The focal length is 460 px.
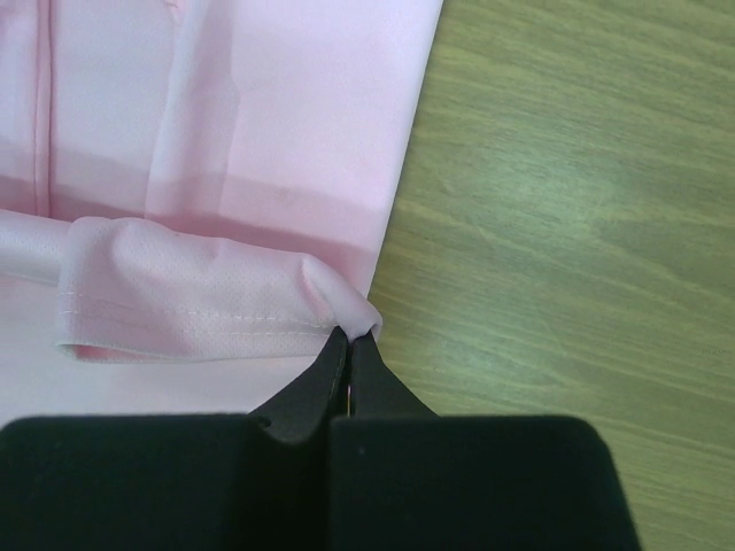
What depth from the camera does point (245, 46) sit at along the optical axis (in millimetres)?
166

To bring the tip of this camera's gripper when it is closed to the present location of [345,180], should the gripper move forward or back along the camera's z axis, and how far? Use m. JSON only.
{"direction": "forward", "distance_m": 0.030}

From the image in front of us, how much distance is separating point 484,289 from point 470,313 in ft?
0.04

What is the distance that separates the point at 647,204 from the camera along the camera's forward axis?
0.19 meters

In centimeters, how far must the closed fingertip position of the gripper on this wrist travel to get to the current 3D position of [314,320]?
1.5

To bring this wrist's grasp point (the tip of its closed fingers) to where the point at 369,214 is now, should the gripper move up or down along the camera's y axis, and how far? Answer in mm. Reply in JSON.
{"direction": "up", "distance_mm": 45}

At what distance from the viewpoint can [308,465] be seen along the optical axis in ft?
0.16

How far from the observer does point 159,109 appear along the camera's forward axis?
16.8cm

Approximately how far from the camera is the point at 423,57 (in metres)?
0.17

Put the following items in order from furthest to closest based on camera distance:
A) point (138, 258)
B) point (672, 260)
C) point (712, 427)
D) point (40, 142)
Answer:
1. point (712, 427)
2. point (672, 260)
3. point (40, 142)
4. point (138, 258)

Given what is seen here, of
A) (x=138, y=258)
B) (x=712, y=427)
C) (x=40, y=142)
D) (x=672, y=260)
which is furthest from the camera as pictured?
(x=712, y=427)

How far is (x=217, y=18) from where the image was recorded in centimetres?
16.2

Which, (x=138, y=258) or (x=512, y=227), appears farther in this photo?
(x=512, y=227)

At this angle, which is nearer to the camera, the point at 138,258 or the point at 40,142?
the point at 138,258

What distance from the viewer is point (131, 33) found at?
0.16 meters

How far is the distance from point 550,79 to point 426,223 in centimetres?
7.2

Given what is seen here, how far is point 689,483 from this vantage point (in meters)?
0.23

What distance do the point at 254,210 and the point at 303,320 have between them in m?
0.05

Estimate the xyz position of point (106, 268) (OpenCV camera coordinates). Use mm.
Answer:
(-87, -4, 148)

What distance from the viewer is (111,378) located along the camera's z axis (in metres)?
0.19

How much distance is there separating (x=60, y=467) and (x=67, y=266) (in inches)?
5.43

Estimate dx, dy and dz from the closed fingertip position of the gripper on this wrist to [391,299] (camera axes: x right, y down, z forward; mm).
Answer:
(15, -10, 51)

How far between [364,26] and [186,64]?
2.61 inches

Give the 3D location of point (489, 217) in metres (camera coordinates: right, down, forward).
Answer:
(0.050, -0.026, 0.189)

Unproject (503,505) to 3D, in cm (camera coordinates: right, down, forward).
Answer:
(0.9, 1.5, 3.0)

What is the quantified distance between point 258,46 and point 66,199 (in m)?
0.10

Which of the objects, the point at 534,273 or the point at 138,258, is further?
the point at 534,273
